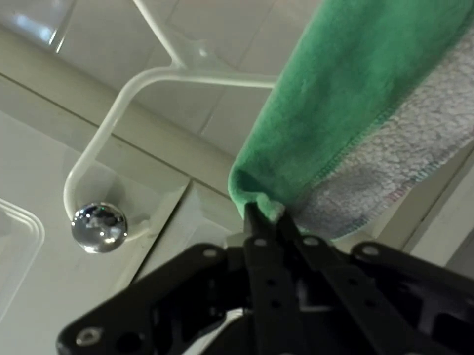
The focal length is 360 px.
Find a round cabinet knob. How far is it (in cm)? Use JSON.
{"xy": [98, 225], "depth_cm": 21.0}
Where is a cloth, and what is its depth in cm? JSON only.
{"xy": [396, 85], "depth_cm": 13.6}
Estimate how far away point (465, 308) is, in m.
0.10
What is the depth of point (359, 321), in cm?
8.3
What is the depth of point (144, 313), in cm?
9.1
